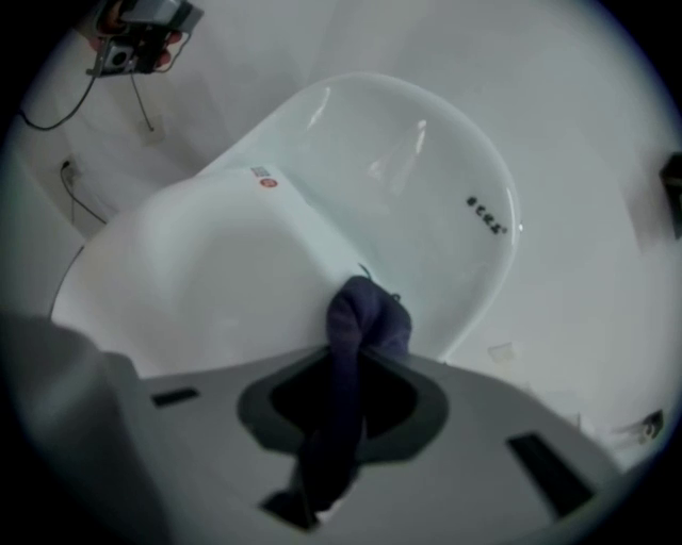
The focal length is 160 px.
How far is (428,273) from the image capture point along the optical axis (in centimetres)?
16.7

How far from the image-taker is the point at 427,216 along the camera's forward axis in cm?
16.0

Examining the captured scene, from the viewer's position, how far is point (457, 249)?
146 mm

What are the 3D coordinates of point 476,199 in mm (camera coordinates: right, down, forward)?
(133, -69, 126)

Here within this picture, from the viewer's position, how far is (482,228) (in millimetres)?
128

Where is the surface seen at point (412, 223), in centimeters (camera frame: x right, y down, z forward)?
(7.9, -5.2, 17.0)

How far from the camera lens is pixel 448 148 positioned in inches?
5.01

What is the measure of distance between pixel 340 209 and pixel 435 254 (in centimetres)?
12.7

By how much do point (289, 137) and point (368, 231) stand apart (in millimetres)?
181

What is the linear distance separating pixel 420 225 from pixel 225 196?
22.5cm

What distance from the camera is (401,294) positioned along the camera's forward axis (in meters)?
0.185

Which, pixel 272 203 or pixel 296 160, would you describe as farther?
pixel 296 160

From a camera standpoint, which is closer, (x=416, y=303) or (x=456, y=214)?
(x=456, y=214)

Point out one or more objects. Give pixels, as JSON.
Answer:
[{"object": "dark cloth", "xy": [364, 317]}]

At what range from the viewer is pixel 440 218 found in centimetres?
15.3

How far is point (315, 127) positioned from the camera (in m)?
0.177

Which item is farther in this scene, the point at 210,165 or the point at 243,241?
the point at 210,165

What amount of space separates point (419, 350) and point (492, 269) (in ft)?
0.368
